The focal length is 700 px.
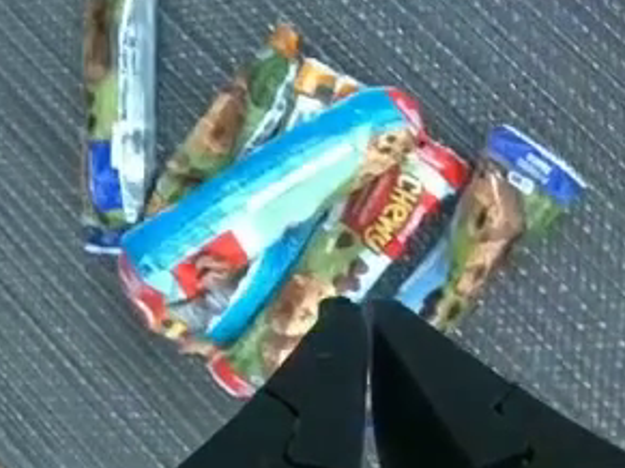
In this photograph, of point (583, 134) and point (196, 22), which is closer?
point (583, 134)

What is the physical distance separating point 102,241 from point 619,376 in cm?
22.1

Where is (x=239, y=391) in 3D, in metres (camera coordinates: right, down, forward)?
(-0.030, 0.065, 0.291)

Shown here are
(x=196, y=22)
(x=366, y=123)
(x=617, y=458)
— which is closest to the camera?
(x=617, y=458)

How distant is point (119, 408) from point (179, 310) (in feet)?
0.258

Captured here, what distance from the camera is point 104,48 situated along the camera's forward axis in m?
0.283

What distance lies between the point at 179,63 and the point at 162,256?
0.096 m

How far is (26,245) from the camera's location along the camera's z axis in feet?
1.051

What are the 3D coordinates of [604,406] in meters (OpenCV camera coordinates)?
(0.115, 0.068, 0.277)

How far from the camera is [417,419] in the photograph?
0.075 m

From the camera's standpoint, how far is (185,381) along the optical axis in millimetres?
308

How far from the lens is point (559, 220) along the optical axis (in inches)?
10.98

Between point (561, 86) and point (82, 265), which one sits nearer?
point (561, 86)

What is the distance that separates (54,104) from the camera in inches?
12.45

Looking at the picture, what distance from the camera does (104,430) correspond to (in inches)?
12.43

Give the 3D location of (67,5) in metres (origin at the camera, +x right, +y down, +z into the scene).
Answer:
(-0.111, -0.104, 0.314)

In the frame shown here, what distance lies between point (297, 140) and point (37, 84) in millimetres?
136

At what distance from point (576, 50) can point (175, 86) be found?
168mm

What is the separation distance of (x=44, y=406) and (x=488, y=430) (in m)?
0.297

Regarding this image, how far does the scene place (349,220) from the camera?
278 millimetres

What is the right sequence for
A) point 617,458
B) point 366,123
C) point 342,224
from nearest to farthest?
1. point 617,458
2. point 366,123
3. point 342,224

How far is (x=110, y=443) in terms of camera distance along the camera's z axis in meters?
0.315

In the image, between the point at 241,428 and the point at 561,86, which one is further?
the point at 561,86
